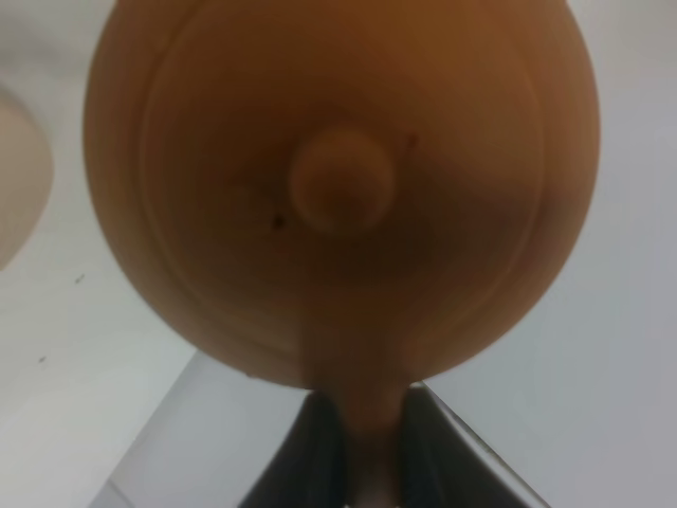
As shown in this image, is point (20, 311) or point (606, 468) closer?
point (20, 311)

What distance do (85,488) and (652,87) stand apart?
0.626 m

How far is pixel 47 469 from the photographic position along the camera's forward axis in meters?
0.502

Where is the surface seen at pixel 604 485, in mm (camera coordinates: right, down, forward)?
(186, 157, 446)

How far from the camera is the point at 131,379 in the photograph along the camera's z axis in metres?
0.504

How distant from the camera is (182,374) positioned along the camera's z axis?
624 millimetres

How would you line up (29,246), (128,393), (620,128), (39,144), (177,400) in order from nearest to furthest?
(39,144)
(29,246)
(620,128)
(128,393)
(177,400)

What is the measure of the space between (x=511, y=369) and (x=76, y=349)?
0.293m

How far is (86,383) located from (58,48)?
294mm

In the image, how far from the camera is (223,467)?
2.034ft

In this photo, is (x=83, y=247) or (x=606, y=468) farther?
(x=606, y=468)

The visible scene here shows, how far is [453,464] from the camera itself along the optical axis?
0.287ft

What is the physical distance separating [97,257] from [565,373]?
31.6 centimetres

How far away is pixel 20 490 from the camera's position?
1.601ft

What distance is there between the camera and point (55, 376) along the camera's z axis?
1.236 feet

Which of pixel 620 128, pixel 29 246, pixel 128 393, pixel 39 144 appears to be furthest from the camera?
pixel 128 393

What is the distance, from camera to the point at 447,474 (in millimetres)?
85

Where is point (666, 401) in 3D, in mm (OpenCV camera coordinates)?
(215, 93, 420)

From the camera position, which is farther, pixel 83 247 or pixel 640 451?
pixel 640 451

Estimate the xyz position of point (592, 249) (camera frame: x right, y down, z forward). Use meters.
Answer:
(0.168, -0.006, 0.421)

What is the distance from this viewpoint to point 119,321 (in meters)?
0.391

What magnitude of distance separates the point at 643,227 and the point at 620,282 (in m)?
0.039

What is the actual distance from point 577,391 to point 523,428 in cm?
4.9
